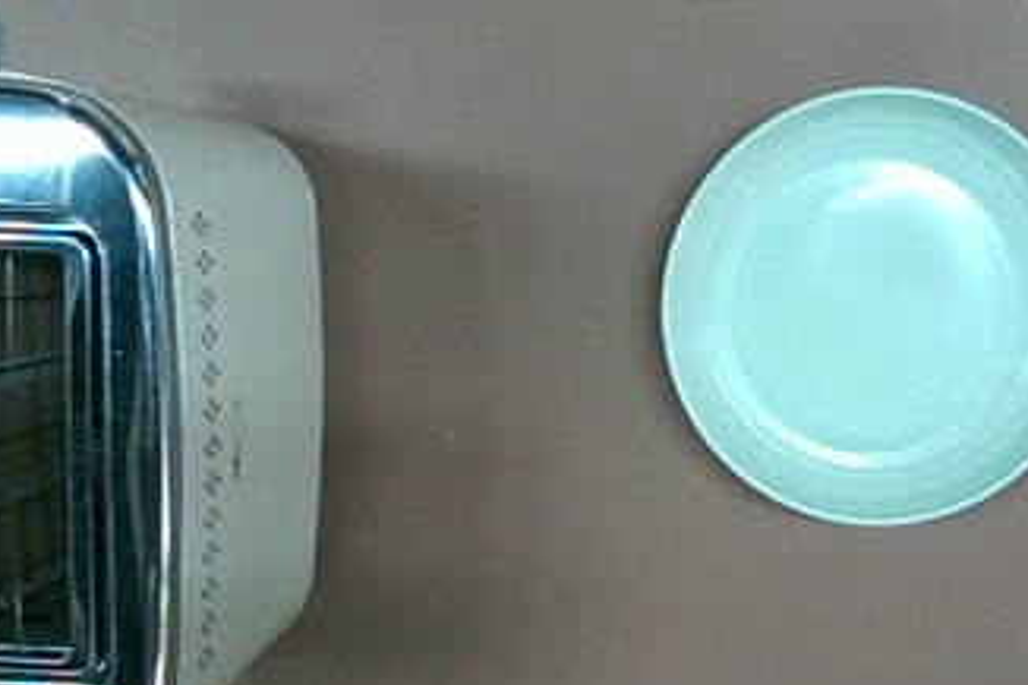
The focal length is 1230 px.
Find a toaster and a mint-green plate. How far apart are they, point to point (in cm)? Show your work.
Toaster: at (96, 257), depth ≈ 39.5 cm
Mint-green plate: at (881, 295), depth ≈ 56.8 cm
Gap across the image ≈ 28.1 cm
Depth gap = 56.8 - 39.5 = 17.3 cm
Total distance = sqrt(gap across the image^2 + depth gap^2) = sqrt(28.1^2 + 17.3^2) = 33.0 cm
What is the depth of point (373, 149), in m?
0.568
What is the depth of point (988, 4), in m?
0.559
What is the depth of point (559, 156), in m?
0.568
